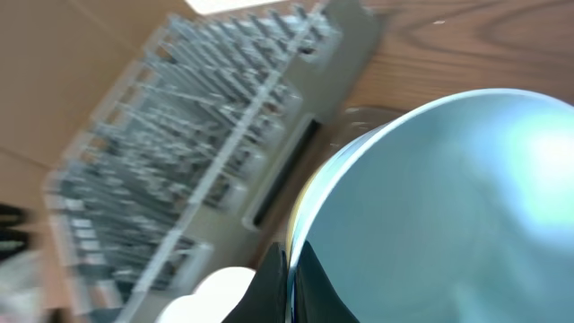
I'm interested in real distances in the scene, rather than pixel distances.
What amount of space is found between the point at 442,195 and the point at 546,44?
242 millimetres

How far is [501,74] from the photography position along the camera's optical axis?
0.268 meters

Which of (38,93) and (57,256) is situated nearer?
(57,256)

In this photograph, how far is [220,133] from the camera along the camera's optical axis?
47.1 centimetres

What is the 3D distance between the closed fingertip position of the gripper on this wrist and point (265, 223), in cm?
24.0

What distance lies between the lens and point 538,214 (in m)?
0.112

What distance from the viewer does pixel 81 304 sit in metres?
0.317

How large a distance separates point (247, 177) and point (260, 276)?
24.3 centimetres

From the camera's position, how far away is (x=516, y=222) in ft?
0.386

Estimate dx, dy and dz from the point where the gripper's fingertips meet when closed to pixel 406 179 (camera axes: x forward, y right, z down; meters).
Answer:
(0.027, 0.052, -0.027)

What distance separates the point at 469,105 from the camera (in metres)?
0.101

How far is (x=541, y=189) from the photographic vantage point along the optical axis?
0.358 feet

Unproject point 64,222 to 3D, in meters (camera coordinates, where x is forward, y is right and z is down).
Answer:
(0.476, -0.364, 0.102)

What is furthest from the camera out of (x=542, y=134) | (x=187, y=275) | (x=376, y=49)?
(x=376, y=49)

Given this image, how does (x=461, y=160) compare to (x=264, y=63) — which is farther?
(x=264, y=63)

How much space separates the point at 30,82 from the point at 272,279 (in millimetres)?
886

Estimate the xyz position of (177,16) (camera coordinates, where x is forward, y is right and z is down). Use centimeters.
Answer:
(63.4, -23.5, -31.5)

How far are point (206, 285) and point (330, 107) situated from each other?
0.241m

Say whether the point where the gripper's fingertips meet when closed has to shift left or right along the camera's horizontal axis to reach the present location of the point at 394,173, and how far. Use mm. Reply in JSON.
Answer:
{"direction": "right", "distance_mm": 45}

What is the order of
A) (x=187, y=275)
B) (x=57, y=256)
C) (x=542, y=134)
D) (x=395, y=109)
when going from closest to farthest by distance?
(x=542, y=134), (x=187, y=275), (x=395, y=109), (x=57, y=256)

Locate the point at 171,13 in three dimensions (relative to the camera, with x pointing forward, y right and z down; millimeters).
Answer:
(828, -323, -422)

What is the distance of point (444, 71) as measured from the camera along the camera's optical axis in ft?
1.003

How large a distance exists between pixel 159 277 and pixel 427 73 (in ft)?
1.140

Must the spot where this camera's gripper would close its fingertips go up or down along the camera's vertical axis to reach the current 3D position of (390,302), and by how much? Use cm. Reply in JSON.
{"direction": "down", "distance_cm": 3.0}

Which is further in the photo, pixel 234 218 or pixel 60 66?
pixel 60 66

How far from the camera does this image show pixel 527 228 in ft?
0.378

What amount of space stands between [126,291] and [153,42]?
51.3 centimetres
